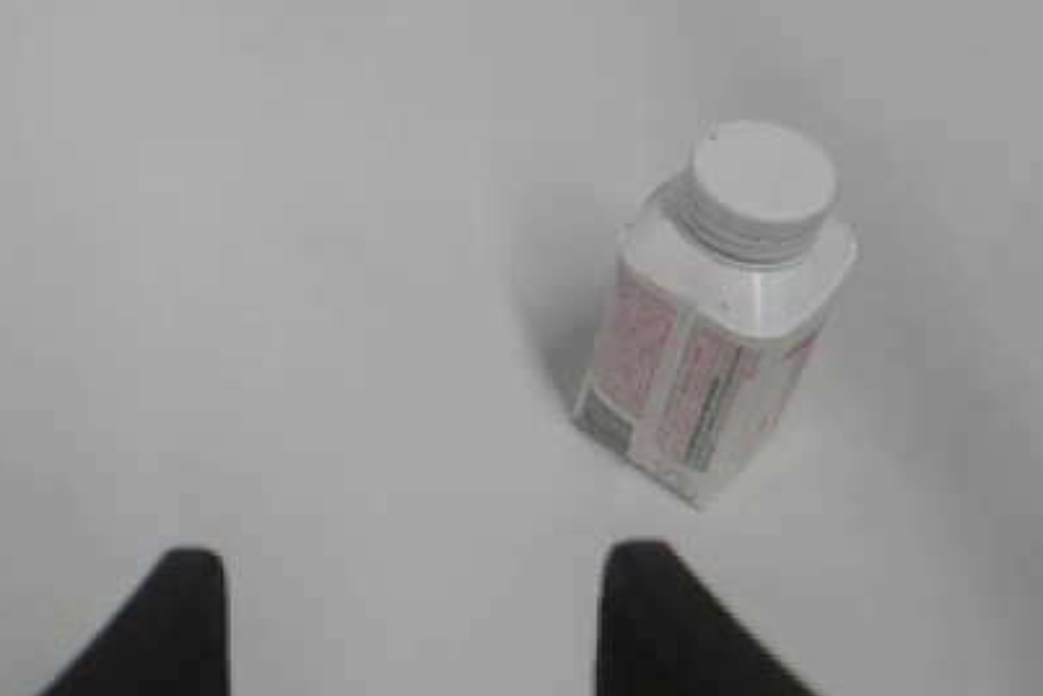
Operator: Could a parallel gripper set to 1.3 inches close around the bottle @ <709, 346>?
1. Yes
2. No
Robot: 2.
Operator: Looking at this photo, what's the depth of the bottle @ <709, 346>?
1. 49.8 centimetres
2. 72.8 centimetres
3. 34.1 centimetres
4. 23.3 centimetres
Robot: 3.
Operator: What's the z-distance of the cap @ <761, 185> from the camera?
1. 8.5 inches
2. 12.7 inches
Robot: 2.
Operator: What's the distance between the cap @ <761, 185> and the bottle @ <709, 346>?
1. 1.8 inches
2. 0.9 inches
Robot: 1.
